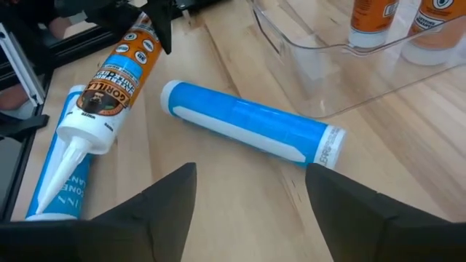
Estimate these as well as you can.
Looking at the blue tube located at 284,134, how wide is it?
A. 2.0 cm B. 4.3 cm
B
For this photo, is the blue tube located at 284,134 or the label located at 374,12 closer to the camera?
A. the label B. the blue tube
B
